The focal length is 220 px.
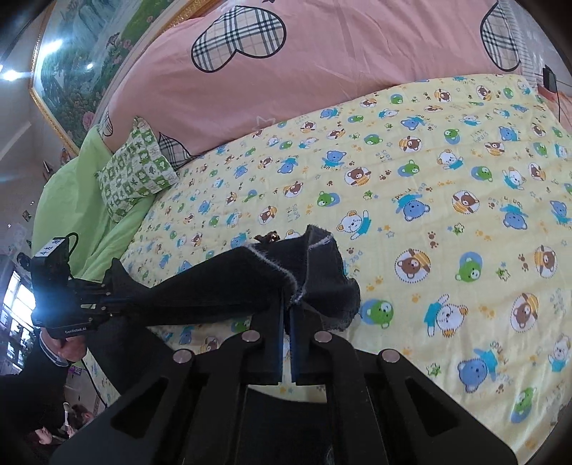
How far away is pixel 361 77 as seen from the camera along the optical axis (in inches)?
12.10

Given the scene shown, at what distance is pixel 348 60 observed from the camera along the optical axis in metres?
0.291

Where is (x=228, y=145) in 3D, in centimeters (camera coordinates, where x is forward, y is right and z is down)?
(47.6, -13.2, -21.6)

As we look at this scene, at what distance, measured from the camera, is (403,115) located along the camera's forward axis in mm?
261

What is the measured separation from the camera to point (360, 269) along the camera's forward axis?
0.612ft

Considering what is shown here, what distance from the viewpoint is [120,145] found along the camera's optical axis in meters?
0.550

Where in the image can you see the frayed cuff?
(315, 265)

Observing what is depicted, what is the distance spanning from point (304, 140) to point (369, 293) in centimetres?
27.4

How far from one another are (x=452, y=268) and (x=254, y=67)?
455 millimetres

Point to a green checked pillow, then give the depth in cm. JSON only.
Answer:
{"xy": [136, 175], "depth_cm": 52.1}

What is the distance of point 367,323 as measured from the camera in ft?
0.513

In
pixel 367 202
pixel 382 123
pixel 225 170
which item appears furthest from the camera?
pixel 225 170

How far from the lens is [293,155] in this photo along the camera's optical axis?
0.335 m

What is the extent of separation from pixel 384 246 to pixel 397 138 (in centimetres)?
16.6

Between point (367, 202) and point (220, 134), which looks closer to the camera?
point (367, 202)

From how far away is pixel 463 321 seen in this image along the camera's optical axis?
0.369 ft

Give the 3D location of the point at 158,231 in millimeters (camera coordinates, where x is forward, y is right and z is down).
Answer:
(474, -307, -15)

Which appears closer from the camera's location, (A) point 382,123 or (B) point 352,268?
(B) point 352,268

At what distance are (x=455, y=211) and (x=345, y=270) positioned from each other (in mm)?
124
